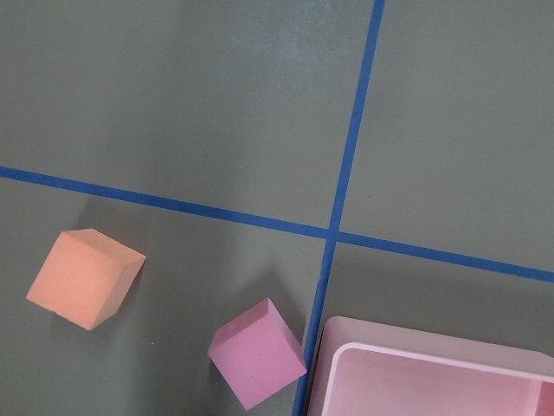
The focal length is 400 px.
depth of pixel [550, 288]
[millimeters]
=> I'd say 394mm.
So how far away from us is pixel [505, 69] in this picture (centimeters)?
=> Maybe 38.7cm.
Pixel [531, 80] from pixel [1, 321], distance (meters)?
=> That's roughly 0.567m.
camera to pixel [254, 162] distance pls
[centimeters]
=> Pixel [254, 162] sits about 38.6cm away.
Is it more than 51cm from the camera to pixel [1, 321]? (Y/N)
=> N
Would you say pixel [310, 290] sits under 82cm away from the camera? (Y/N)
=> Y
